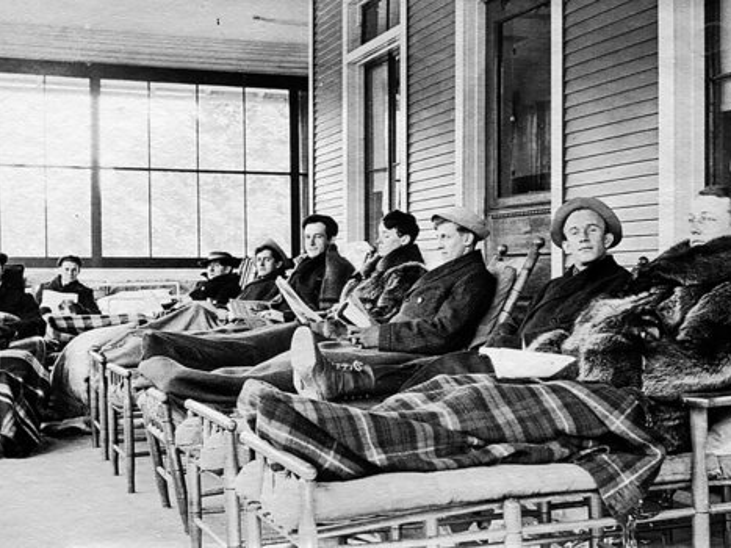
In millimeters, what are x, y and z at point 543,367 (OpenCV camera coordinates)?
(555, 290, 3218)

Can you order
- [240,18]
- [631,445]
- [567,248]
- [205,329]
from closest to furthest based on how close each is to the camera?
[631,445] < [567,248] < [205,329] < [240,18]

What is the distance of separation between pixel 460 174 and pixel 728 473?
373 centimetres

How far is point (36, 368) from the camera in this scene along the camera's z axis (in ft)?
22.0

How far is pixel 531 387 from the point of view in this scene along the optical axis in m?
3.00

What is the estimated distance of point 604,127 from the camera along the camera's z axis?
5.14 meters

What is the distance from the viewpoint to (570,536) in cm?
301

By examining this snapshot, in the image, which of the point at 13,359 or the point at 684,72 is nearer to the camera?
the point at 684,72

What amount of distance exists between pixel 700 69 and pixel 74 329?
4.90m

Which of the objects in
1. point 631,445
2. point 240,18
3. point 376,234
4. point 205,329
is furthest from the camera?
point 240,18

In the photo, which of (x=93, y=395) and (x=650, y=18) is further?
(x=93, y=395)

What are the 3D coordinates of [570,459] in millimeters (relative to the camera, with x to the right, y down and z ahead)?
(575, 520, 2897)

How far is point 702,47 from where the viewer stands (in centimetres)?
457

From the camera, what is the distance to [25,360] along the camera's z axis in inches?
261

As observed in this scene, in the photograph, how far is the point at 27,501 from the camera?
5.07 meters

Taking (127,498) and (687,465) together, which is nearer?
(687,465)

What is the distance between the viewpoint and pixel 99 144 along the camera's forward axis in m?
11.3

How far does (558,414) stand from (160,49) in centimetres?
934

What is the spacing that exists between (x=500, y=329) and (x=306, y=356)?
131 centimetres

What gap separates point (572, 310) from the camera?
4.16m

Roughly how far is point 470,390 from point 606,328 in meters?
0.75

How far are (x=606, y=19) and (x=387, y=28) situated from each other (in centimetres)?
334

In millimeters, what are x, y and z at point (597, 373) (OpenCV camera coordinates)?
(761, 327, 3397)
